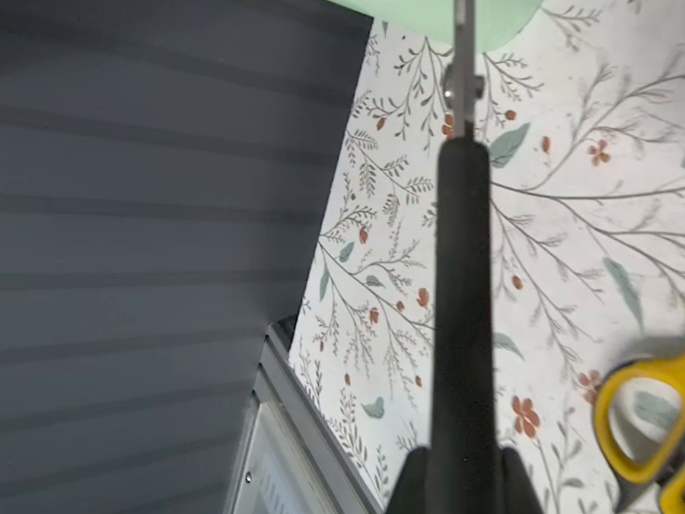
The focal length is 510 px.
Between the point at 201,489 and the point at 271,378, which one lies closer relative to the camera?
the point at 271,378

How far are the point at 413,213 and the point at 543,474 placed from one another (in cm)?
16.5

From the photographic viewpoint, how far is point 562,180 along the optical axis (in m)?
0.240

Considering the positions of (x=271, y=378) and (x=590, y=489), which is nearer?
(x=590, y=489)

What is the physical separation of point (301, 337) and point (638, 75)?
344mm

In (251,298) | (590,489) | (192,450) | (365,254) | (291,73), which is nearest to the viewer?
(590,489)

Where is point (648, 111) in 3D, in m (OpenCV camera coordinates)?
(0.136, -0.060, 0.199)

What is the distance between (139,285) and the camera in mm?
475

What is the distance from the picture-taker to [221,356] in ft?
1.756

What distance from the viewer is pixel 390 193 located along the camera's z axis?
1.200 ft

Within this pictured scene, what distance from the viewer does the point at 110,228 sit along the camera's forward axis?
44.6 cm

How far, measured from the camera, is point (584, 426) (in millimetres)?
233

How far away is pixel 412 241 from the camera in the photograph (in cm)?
34.4

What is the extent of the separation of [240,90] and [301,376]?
226 millimetres

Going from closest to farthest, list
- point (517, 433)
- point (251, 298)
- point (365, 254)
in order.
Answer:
point (517, 433) < point (365, 254) < point (251, 298)

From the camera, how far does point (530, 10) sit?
25.1 centimetres

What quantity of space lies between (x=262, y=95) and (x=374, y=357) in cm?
21.9

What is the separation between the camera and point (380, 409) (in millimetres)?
373

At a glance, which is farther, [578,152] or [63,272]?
[63,272]

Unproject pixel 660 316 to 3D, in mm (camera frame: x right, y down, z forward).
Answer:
(135, 25, 199)

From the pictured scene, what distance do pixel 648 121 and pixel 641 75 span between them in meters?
0.021

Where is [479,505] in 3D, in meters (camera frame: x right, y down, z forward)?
(0.019, 0.030, 0.070)

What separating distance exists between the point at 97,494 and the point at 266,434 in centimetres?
14.8
